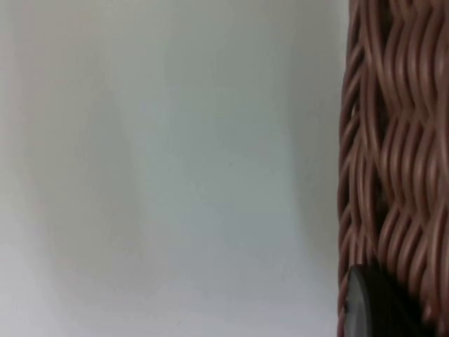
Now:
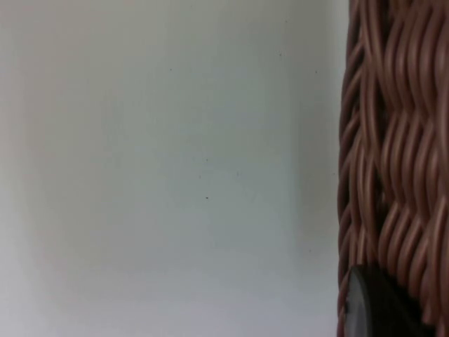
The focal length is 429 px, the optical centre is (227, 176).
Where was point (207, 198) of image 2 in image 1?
[174, 326]
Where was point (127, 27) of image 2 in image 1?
[56, 179]
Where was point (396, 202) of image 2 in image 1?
on the gripper
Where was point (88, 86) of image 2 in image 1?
[25, 249]
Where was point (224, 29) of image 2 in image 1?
[163, 151]
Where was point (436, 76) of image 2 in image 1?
on the gripper
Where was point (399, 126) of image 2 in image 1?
on the gripper
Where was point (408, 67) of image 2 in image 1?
on the gripper
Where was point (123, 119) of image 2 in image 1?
[68, 272]
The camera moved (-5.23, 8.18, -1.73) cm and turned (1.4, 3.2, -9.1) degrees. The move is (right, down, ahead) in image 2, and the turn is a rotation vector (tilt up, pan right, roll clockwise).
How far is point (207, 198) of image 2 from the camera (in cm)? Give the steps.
Same point in image 1: (174, 326)
Lens distortion: small
With the camera's turn undone = (174, 326) rotated by (-1.4, -3.2, 9.1) degrees = (125, 327)
Parallax in y = 327 - 198 = 129 px
Pixels from centre = 327 - 176 = 151 px
Depth = (focal length * move down - pixels from centre * move ahead) / parallax = (429 * 8.18 - 151 * (-1.73)) / 129 = (3509.22 - (-261.23)) / 129 = 3770.45 / 129 = 29.2 cm
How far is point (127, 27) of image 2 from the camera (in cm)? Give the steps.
Same point in image 1: (56, 179)
Lens distortion: small
With the camera's turn undone = (56, 179) rotated by (-1.4, -3.2, 9.1) degrees = (29, 160)
Parallax in y = 160 - 27 = 133 px
Pixels from centre = 160 - 176 = -16 px
Depth = (focal length * move down - pixels from centre * move ahead) / parallax = (429 * 8.18 - (-16) * (-1.73)) / 133 = (3509.22 - 27.68) / 133 = 3481.54 / 133 = 26.2 cm
